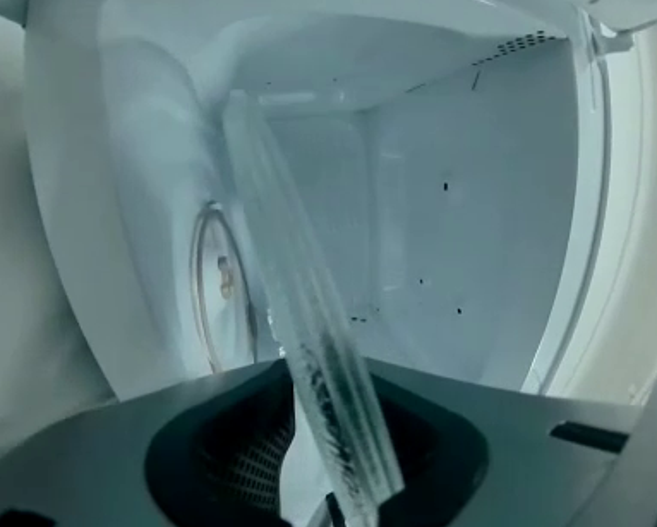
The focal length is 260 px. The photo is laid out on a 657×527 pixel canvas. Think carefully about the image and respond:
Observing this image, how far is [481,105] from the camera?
0.432 ft

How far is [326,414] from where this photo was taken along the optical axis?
8.2 centimetres

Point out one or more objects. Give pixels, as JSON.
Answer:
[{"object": "turntable plate", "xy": [304, 301]}]

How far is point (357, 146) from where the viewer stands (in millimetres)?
267

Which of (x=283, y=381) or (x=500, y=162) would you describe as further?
(x=500, y=162)

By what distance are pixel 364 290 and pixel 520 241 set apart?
21.5 centimetres

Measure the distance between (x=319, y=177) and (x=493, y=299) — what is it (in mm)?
204

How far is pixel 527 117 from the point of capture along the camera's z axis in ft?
0.348

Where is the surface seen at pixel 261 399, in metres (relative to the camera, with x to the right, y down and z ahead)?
(-0.021, 0.046, 0.081)

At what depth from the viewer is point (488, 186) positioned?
14.8cm

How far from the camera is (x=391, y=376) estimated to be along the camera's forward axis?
0.267ft

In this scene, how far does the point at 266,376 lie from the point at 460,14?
6.09 inches

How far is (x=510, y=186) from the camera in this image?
13.1 cm

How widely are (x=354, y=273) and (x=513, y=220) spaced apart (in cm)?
20.6

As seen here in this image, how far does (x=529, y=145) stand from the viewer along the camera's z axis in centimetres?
11.1

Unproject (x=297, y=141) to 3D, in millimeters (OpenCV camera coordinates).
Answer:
(-32, -130, 257)
